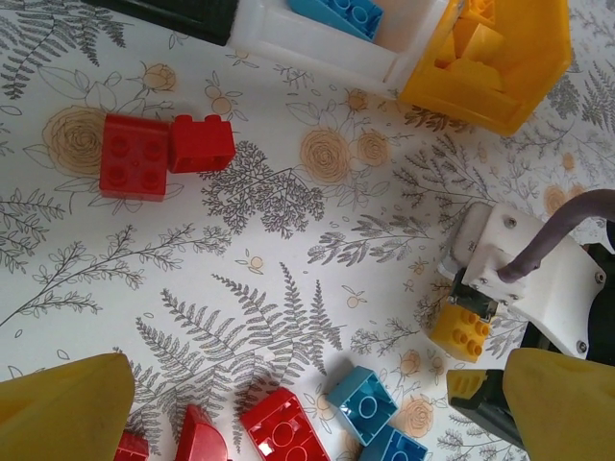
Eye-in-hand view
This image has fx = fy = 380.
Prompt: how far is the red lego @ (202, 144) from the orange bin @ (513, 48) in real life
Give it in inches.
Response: 10.9 inches

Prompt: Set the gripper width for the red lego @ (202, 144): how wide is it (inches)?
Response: 1.3 inches

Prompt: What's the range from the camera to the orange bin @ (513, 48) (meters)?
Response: 0.313 meters

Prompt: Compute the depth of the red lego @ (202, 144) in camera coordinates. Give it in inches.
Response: 7.8 inches

